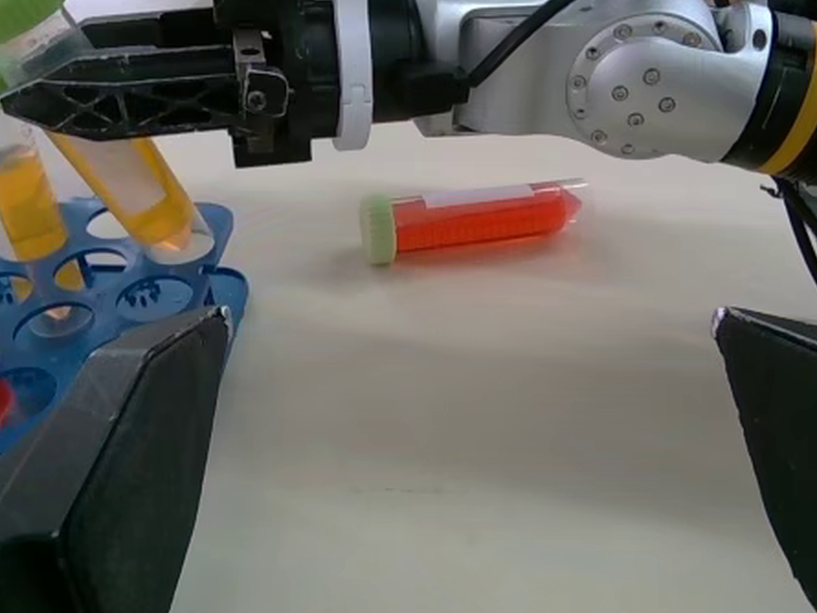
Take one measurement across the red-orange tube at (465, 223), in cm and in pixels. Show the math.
True size ≈ 11.2 cm
Opposite edges: (361, 232), (575, 214)
Size in the image = √((575 − 361)² + (232 − 214)²) = 215 px
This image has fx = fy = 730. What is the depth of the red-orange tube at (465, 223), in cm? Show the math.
Depth = focal length × true size / size in the image = 730 × 11.2 / 215 = 38.0 cm
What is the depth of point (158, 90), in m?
0.235
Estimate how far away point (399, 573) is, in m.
0.241
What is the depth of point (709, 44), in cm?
25.3
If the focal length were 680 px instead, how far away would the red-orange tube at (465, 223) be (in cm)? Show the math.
Depth = focal length × true size / size in the image = 680 × 11.2 / 215 = 35.4 cm
